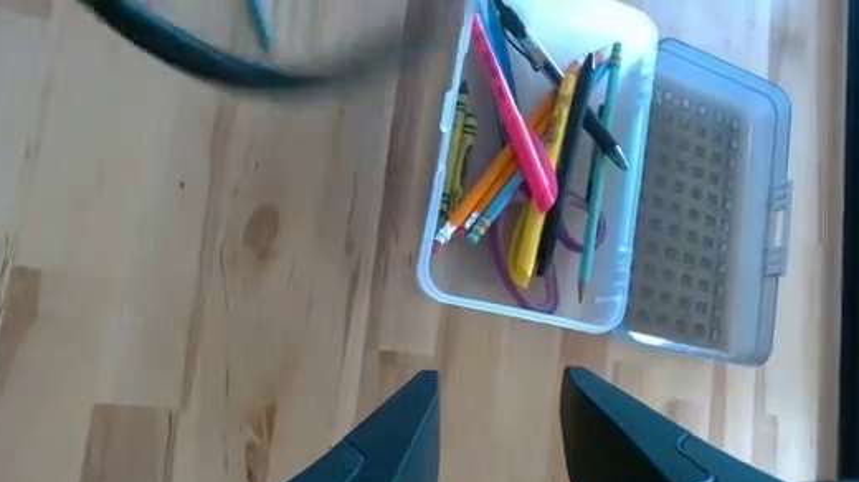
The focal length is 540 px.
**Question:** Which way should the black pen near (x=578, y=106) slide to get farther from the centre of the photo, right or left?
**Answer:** Right.

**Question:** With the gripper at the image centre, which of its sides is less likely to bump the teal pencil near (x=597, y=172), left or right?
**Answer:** Left.

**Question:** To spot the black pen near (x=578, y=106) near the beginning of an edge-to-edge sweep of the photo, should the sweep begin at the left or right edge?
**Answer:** Right.

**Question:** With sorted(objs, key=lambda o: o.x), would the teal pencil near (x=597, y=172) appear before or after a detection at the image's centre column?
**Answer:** After.

